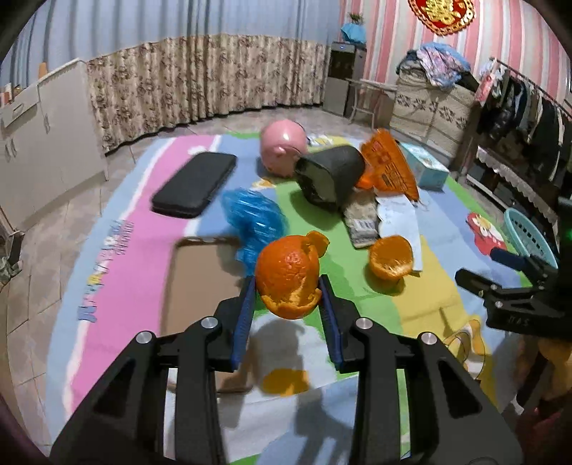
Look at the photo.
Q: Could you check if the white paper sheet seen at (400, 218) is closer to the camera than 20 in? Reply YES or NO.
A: YES
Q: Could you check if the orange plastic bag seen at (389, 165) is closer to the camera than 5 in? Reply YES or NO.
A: NO
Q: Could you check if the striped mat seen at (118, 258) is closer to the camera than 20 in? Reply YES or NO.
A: YES
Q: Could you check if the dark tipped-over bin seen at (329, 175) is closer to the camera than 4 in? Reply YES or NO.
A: NO
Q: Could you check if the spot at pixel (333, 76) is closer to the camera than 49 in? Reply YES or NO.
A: NO
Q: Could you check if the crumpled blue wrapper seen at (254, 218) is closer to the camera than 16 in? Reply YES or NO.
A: YES
